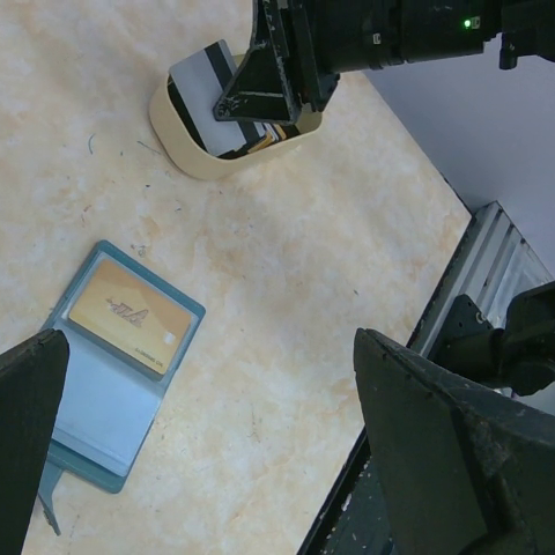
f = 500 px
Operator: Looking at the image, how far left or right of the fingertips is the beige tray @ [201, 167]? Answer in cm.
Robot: For the beige tray @ [201, 167]: 0.6 cm to the left.
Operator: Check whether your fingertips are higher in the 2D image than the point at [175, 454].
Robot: Yes.
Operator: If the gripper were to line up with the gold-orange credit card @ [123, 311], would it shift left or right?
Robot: I'd say left.
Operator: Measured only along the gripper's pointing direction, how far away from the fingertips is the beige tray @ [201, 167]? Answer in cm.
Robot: 28.4 cm more.
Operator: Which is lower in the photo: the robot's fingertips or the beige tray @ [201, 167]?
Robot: The robot's fingertips are lower in the photo.
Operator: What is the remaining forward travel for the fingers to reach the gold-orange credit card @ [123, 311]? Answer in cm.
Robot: 14.3 cm.
